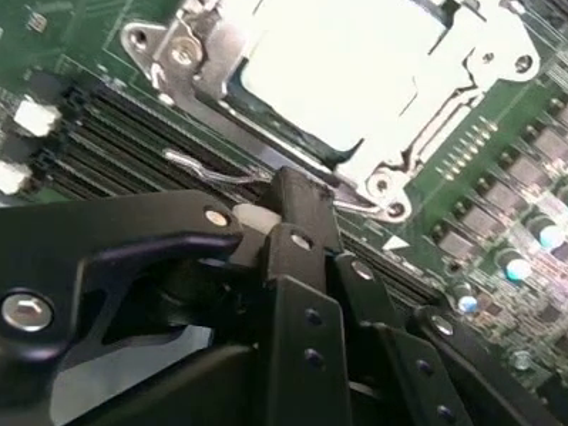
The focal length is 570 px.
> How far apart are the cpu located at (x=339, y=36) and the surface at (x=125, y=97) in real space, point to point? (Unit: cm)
6 centimetres.
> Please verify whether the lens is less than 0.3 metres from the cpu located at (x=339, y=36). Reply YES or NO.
YES.
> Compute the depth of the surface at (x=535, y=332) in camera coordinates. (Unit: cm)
22 centimetres.
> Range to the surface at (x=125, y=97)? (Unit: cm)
17 centimetres.
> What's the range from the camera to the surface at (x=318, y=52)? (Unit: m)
0.16 metres.
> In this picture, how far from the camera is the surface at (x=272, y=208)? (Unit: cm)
15 centimetres.
